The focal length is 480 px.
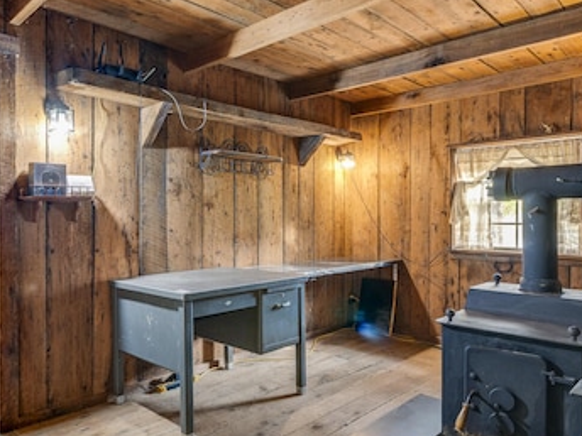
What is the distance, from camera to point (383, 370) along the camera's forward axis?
3.72 meters

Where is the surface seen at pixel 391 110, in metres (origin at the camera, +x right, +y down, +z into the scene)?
(0.89, -1.00, 4.73)

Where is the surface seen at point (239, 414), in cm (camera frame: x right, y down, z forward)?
(-32, 115, 276)

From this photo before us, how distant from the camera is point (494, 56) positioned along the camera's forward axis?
3.65 meters

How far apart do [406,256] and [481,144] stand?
45.3 inches

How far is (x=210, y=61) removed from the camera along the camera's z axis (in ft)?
10.3

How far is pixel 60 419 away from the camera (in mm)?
2499

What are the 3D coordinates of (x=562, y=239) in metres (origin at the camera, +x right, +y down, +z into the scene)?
(1.98, 0.16, 4.06)

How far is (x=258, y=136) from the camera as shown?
4020mm

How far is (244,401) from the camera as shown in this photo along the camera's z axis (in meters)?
2.96

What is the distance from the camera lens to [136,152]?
9.89 feet

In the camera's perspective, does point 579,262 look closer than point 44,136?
No

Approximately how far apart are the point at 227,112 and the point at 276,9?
89 cm

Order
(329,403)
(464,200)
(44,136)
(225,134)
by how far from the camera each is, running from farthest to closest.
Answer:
(464,200), (225,134), (329,403), (44,136)

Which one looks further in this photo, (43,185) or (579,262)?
(579,262)

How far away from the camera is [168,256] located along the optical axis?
3.19m

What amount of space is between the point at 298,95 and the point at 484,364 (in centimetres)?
271

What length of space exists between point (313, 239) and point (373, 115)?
4.49ft

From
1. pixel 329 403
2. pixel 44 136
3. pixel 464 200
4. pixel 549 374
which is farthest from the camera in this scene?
pixel 464 200

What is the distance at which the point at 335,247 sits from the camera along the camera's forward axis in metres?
4.90

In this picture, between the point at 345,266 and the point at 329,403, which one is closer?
the point at 329,403

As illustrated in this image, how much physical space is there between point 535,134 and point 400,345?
2.03m

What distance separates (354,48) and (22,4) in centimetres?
223
